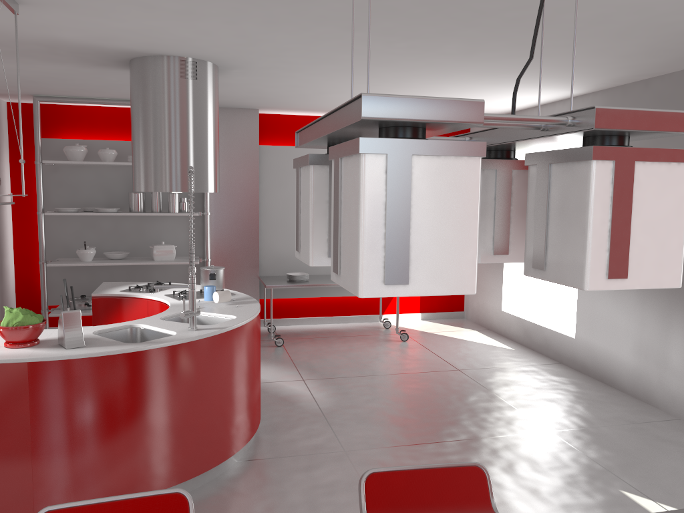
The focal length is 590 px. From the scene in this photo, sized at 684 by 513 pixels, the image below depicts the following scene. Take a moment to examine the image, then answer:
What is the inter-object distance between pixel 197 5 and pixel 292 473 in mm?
2653

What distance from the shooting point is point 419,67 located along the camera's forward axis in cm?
441

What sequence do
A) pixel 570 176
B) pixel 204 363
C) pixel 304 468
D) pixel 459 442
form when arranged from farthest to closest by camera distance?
pixel 459 442 → pixel 304 468 → pixel 204 363 → pixel 570 176

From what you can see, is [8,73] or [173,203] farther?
[173,203]

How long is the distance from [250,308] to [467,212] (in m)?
3.59

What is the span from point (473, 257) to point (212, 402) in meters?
3.08

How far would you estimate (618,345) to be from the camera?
16.7 ft

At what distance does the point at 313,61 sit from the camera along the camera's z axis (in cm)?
428

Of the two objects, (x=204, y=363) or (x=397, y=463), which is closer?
(x=204, y=363)

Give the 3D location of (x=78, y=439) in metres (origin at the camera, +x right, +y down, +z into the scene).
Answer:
(-1.27, 0.88, 2.85)

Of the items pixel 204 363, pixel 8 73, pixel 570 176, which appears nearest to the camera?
pixel 570 176

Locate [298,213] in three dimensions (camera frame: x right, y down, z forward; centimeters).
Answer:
(-5, -5, 70)

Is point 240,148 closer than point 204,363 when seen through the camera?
No

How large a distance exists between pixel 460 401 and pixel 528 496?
1.52 metres

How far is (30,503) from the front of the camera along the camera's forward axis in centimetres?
282

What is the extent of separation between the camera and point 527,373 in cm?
557

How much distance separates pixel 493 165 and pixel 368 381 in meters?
4.73

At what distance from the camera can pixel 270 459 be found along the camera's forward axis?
3.70 m

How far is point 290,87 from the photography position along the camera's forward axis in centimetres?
531

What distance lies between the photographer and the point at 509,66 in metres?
4.35

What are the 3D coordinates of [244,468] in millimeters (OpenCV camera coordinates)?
(-590, 1278, 3570)

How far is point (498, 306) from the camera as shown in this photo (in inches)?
280

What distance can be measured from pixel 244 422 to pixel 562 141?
336 cm
